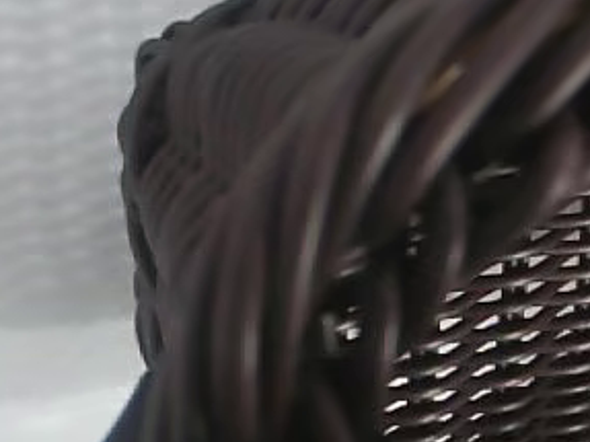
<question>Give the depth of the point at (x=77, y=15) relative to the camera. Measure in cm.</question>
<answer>24 cm</answer>
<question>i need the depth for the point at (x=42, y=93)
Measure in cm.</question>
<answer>24 cm</answer>
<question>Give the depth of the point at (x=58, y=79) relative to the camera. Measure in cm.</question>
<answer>24 cm</answer>
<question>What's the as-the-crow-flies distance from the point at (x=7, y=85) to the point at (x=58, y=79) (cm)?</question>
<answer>1 cm</answer>
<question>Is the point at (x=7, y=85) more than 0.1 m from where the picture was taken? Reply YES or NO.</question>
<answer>YES</answer>
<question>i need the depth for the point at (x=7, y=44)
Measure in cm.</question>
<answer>23 cm</answer>
